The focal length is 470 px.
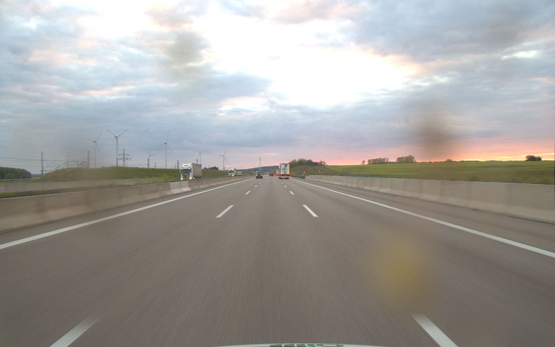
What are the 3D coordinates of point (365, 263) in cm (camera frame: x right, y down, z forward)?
(145, 155, 814)

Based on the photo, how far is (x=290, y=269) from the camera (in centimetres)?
760

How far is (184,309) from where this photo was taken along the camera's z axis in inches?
211

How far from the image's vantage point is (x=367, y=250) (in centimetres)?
956

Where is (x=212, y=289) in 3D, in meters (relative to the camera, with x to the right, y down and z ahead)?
(-0.93, 1.51, 6.25)

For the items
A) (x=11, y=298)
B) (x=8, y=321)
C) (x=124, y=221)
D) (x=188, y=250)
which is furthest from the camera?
(x=124, y=221)

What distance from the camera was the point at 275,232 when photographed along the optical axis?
40.7 ft

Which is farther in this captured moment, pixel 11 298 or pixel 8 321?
pixel 11 298

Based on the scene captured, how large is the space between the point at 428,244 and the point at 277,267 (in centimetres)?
408

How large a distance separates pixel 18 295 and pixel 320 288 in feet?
12.9

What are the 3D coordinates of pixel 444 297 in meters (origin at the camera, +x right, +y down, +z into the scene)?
(2.05, 1.54, 5.91)

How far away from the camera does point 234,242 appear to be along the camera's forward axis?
1065cm

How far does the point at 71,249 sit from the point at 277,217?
8.27 meters

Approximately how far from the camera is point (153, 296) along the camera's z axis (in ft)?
19.4

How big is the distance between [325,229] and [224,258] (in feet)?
16.3

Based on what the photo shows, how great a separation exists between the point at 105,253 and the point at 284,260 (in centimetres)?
353

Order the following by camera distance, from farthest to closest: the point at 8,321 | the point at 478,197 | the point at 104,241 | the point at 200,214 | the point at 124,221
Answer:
the point at 478,197 → the point at 200,214 → the point at 124,221 → the point at 104,241 → the point at 8,321

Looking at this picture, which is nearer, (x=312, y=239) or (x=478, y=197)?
(x=312, y=239)

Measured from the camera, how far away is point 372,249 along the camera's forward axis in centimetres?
957

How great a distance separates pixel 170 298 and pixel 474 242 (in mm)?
7621

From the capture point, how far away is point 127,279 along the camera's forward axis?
22.5 feet

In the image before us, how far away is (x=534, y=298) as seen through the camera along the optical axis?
5869mm
